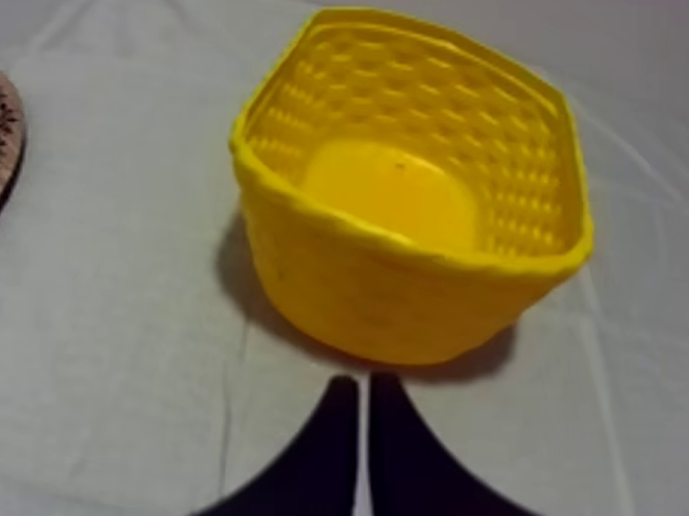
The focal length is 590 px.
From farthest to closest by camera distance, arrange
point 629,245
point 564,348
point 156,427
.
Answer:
point 629,245
point 564,348
point 156,427

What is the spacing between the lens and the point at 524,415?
1.021ft

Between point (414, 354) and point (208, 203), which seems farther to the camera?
point (208, 203)

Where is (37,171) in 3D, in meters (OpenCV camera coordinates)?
(-0.199, -0.055, 0.341)

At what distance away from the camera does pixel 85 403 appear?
0.26m

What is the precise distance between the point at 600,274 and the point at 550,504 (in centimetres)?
19.4

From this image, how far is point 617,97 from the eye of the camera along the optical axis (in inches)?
24.55

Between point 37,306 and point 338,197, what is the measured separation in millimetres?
201

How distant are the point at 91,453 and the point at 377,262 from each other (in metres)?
0.15

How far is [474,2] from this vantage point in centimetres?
56.7

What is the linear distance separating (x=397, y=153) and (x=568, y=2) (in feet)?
1.02

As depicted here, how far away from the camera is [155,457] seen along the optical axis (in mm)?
248

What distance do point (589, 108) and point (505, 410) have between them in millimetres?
403

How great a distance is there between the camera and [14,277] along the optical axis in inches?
11.32

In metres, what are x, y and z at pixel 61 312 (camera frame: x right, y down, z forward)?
(-0.149, 0.028, 0.283)

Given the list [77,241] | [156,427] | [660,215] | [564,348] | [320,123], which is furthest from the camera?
[660,215]

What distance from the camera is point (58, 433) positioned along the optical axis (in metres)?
0.24

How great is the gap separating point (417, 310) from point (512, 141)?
19.0 centimetres

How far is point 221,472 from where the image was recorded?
0.825ft

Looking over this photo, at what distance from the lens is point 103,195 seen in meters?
0.34

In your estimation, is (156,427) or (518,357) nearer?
(156,427)

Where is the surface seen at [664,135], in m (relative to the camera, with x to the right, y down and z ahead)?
(0.364, -0.142, 0.594)
